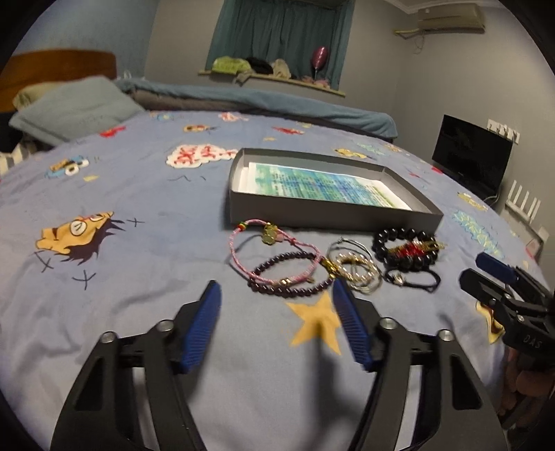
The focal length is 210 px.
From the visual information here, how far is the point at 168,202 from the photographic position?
23.4cm

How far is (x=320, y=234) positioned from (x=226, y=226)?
9.8cm

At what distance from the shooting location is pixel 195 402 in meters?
0.078

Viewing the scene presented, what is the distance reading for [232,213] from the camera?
210mm

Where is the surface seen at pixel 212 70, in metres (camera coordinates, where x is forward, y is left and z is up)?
(1.676, 0.679, 1.646)

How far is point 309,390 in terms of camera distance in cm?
9.6

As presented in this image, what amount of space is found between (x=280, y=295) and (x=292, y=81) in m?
2.431

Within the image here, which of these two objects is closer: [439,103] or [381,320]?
[381,320]

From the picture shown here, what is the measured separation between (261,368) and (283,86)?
245.0 cm

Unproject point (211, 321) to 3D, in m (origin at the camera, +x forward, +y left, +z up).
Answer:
(0.096, 0.033, -0.046)

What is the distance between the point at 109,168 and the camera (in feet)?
0.922

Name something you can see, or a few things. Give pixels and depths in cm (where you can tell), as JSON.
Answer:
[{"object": "pink cord bracelet", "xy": [274, 257]}, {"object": "grey tray", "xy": [333, 217], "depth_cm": 22.2}, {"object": "bracelets", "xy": [333, 264]}, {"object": "bedspread", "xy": [139, 208], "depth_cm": 21.3}]

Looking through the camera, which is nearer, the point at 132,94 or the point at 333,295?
the point at 333,295

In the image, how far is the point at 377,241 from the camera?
0.704 feet

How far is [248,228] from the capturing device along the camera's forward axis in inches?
8.55

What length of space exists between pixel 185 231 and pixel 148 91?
1.218 meters

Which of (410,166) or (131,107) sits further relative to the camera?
(131,107)

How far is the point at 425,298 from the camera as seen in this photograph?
0.499ft
